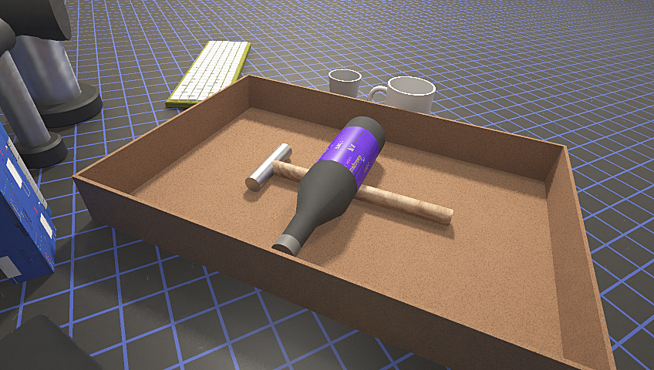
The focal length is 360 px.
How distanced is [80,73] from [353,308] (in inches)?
36.00

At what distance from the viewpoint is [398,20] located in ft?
4.872

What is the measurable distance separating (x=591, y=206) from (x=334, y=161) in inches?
16.91

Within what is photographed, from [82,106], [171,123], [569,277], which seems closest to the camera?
[569,277]

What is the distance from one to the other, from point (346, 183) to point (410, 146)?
0.252m

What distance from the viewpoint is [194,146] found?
2.110 ft

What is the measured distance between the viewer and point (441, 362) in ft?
1.173

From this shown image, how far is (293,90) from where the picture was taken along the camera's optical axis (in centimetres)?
71.5

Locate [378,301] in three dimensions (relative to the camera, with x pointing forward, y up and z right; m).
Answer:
(0.342, -0.112, 0.049)

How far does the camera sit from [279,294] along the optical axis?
0.408 meters

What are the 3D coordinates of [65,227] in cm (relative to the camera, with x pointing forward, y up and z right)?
(47.9, -5.8, -35.2)

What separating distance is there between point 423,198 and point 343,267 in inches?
7.68

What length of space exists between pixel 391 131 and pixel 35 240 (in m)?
0.554

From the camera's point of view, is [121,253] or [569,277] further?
[121,253]

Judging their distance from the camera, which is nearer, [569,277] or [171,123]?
[569,277]

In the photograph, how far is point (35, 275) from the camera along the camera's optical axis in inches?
16.21

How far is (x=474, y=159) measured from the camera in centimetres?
64.6

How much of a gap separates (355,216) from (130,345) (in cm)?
31.1

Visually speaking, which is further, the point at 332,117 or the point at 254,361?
the point at 332,117

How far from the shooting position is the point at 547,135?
75.8 centimetres

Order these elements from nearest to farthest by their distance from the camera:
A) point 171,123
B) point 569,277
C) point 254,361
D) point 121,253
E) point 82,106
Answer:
point 254,361
point 569,277
point 121,253
point 171,123
point 82,106

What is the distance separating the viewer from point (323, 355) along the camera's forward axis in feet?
1.185

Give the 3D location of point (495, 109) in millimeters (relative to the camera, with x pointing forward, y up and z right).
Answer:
(845, 178, 400)
